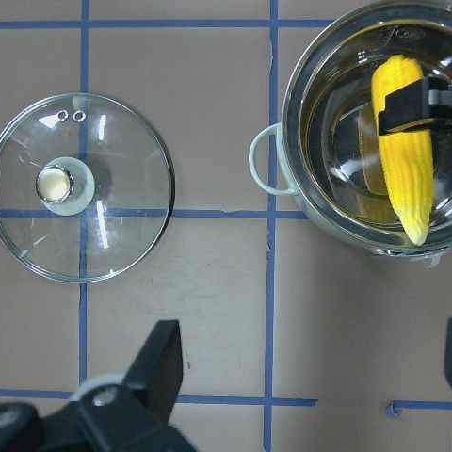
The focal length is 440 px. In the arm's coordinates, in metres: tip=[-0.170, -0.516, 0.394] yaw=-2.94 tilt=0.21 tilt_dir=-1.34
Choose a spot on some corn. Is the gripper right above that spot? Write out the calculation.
Corn: at (406, 153)
Going straight down, the gripper lands at: (300, 255)
Offset right in the picture ≈ 0.096 m
Offset up in the picture ≈ 0.102 m
Picture right, in the arm's axes = (cos(yaw), sin(yaw)) = (cos(-2.94), sin(-2.94)) = (-0.980, -0.200)
Picture up, in the arm's axes = (-sin(yaw), cos(yaw)) = (0.200, -0.980)
Move = offset right × picture right + offset up × picture up = 0.096 × (-0.980, -0.200) + 0.102 × (0.200, -0.980) = (-0.074, -0.119) m
Target = tip + move = (-0.170, -0.516) + (-0.074, -0.119) = (-0.244, -0.635) m
Length of the move = √((-0.074)² + (-0.119)²) = 0.140 m
Lined up (within 0.02 m)? 0.140 ≥ 0.02, so no
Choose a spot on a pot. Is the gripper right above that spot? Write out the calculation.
Pot: at (324, 129)
Going straight down, the gripper lands at: (300, 255)
Offset right in the picture ≈ 0.029 m
Offset up in the picture ≈ 0.147 m
Picture right, in the arm's axes = (cos(yaw), sin(yaw)) = (cos(-2.94), sin(-2.94)) = (-0.980, -0.200)
Picture up, in the arm's axes = (-sin(yaw), cos(yaw)) = (0.200, -0.980)
Move = offset right × picture right + offset up × picture up = 0.029 × (-0.980, -0.200) + 0.147 × (0.200, -0.980) = (0.001, -0.150) m
Target = tip + move = (-0.170, -0.516) + (0.001, -0.150) = (-0.169, -0.666) m
Length of the move = √(0.001² + (-0.150)²) = 0.150 m
Lined up (within 0.02 m)? 0.150 ≥ 0.02, so no
